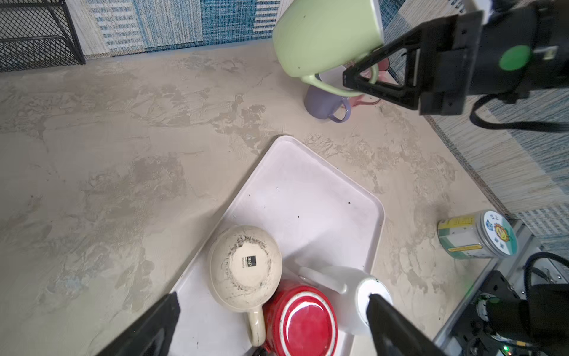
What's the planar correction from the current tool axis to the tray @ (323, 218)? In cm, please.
right 9.9 cm, then down 15.7 cm
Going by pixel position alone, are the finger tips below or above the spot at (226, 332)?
above
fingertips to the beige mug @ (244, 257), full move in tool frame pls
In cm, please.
left 3.2 cm, then down 10.2 cm, then forward 10.7 cm
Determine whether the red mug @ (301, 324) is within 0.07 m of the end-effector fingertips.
no
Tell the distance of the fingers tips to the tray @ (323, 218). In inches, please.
about 11.9 in
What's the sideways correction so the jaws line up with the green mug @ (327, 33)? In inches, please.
right 2.2 in
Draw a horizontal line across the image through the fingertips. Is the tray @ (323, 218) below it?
no
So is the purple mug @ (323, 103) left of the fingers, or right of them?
right
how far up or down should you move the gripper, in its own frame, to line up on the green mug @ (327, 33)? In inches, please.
up 4.4 in
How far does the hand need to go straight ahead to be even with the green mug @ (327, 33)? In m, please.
about 0.166 m
